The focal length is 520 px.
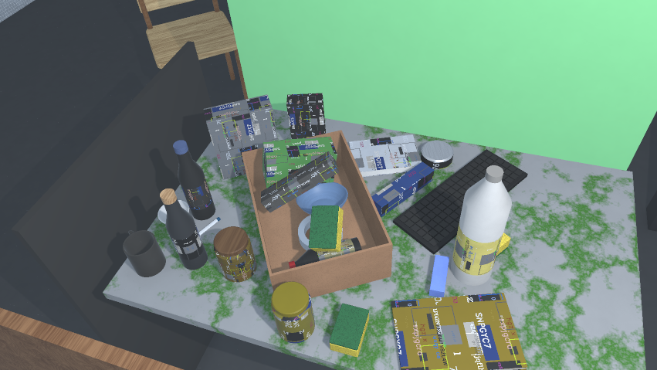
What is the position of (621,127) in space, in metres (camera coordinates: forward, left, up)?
(1.339, -0.757, 0.147)

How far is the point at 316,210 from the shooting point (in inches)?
44.41

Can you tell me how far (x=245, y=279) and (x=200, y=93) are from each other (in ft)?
2.304

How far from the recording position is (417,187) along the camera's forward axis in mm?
1314

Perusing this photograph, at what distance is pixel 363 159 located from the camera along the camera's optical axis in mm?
1390

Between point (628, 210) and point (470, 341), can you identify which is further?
point (628, 210)

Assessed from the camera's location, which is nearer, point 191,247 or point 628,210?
point 191,247

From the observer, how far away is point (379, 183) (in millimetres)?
1356

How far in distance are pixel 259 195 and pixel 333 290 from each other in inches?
13.71

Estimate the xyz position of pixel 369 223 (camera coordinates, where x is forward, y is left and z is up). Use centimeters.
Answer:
(123.0, -9.7, -9.2)

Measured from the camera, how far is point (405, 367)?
39.53 inches

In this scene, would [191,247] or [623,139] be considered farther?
[623,139]

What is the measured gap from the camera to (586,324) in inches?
41.54

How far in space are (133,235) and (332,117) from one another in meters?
0.729

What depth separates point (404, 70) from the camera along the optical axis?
1.433 metres

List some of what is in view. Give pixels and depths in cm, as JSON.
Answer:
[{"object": "mug", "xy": [146, 260], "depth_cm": 115.7}, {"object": "book", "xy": [385, 155], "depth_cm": 139.5}, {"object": "keyboard", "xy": [446, 202], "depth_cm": 127.5}]

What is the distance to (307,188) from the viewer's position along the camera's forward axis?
4.000 ft

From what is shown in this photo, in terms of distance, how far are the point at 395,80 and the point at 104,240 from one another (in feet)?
2.917
